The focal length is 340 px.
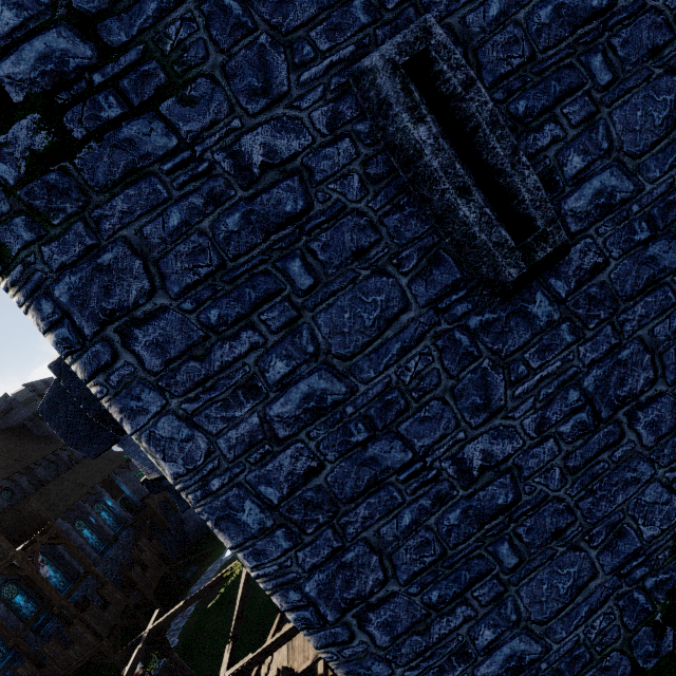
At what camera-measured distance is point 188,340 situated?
3.08 metres

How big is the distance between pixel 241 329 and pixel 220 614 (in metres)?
31.0

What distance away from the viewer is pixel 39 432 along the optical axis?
41.2 m

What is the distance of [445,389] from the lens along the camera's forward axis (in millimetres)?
3350

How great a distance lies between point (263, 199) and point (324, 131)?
0.83 m

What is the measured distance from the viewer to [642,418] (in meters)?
3.59

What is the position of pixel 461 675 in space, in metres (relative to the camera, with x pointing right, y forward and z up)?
(1.31, 3.61, -3.60)

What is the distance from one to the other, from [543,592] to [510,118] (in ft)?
15.9

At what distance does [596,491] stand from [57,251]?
5732mm

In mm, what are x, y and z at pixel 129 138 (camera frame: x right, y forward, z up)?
(-1791, 2902, 1710)

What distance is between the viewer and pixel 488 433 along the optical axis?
3430 mm

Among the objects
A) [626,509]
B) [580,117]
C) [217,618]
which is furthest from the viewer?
[217,618]

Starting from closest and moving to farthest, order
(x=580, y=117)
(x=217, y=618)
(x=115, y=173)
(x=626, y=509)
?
(x=115, y=173) < (x=580, y=117) < (x=626, y=509) < (x=217, y=618)

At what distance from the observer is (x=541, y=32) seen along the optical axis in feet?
10.4

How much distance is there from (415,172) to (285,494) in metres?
3.26

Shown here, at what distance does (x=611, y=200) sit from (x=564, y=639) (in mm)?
4692

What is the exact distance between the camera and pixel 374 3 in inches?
119

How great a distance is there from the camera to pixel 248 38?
293cm

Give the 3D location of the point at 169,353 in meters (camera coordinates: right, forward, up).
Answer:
(-1.53, 3.07, -0.14)

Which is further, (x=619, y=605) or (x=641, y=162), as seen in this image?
(x=619, y=605)

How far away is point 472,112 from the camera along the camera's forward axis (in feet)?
9.66

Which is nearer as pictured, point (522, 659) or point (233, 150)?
point (233, 150)
